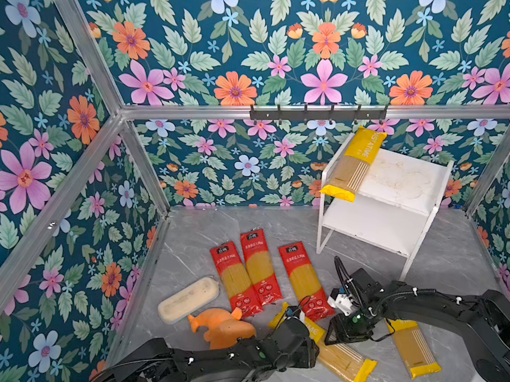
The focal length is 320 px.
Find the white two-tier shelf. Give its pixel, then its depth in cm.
(398, 196), 80.0 cm
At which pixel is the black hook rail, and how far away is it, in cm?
(332, 115), 94.2 cm
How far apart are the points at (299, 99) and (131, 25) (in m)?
0.45
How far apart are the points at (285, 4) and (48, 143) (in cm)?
62.6
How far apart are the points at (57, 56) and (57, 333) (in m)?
0.65
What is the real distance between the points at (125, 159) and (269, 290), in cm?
62.7
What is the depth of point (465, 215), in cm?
124.2
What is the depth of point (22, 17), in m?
0.65
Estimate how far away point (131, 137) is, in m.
1.00
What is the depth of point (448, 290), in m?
1.01
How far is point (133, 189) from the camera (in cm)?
107.9
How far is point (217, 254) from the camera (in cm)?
107.6
